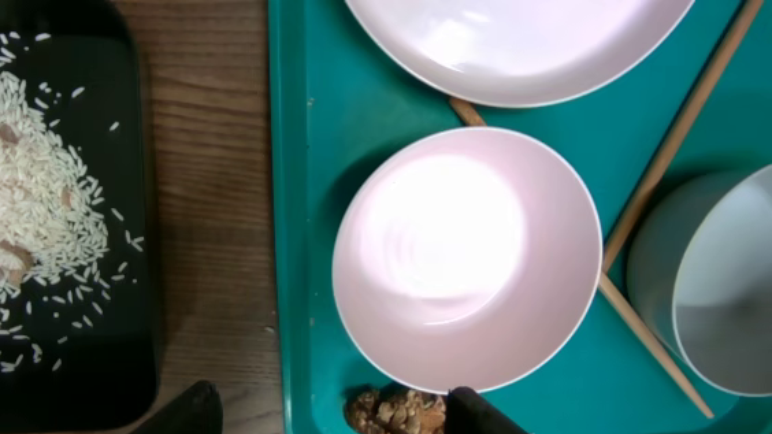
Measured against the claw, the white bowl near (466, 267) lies right.
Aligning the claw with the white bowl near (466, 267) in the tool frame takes 2.6 inches to the right and 1.4 inches down.
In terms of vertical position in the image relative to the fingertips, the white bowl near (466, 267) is further up.
